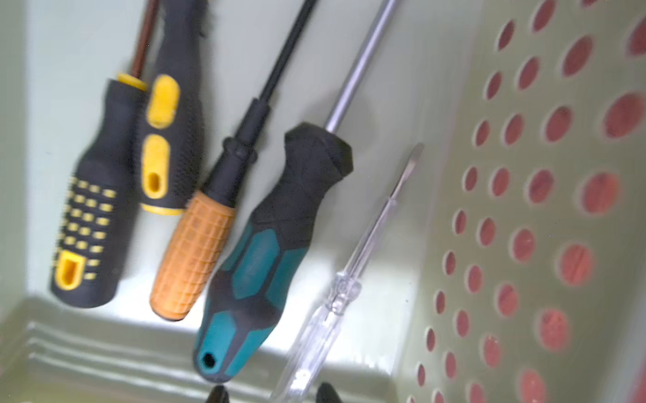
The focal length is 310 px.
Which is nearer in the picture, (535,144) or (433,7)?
(535,144)

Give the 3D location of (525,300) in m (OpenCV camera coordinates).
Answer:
(0.051, 0.024, 0.088)

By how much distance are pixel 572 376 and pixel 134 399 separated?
17.8 centimetres

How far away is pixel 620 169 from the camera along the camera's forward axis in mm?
72

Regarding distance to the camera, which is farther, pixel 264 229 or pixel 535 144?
pixel 264 229

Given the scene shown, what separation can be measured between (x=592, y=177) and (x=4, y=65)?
20.1 cm

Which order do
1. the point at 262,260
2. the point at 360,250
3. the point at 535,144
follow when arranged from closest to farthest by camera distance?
1. the point at 535,144
2. the point at 262,260
3. the point at 360,250

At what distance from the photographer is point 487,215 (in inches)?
4.30

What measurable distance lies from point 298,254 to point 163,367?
0.09 metres

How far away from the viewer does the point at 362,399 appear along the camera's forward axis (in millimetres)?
153

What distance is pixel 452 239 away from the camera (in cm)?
12.6

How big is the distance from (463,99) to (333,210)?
0.07 metres

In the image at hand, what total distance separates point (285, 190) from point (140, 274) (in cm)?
8.3

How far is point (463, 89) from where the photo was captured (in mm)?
137

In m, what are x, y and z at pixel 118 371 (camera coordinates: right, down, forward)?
(-0.106, 0.083, 0.144)

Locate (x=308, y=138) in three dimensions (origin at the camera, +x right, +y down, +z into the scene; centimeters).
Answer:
(-0.7, -2.2, 12.1)

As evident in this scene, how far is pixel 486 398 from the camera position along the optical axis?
95mm

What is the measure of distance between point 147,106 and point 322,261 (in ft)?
0.31

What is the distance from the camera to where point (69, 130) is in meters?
0.13

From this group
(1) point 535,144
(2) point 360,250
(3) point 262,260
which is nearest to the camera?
(1) point 535,144

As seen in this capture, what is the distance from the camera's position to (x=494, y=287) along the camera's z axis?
10.0cm

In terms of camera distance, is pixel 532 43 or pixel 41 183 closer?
pixel 532 43

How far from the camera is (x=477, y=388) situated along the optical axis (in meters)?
0.10
